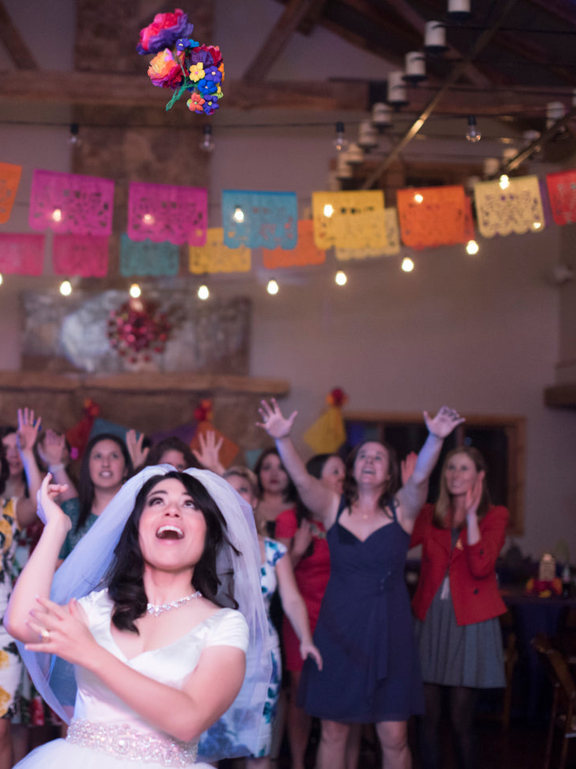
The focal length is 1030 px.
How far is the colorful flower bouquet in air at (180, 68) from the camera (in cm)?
284.6
